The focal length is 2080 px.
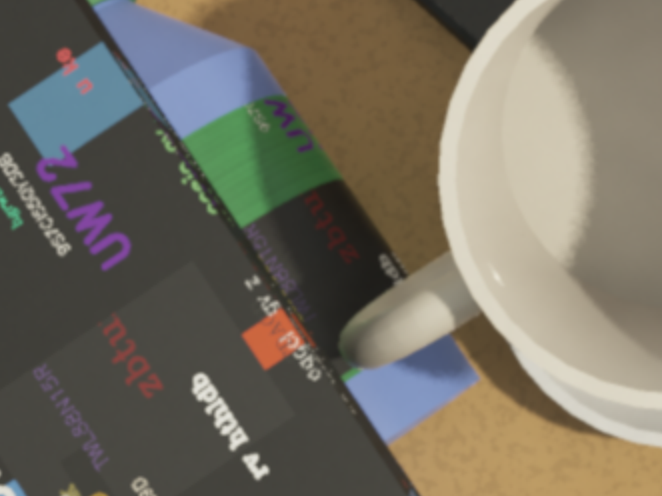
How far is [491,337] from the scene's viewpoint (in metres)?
0.51

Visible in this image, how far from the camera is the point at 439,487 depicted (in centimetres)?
50.3

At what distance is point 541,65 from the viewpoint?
1.528 ft

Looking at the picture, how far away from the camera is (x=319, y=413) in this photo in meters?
0.36

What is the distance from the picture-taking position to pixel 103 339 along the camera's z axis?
1.193 ft

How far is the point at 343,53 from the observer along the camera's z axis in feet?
1.71

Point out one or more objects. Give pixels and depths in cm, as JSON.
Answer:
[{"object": "mug", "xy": [649, 193], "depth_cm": 46.6}]

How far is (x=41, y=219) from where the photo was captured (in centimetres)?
36.6
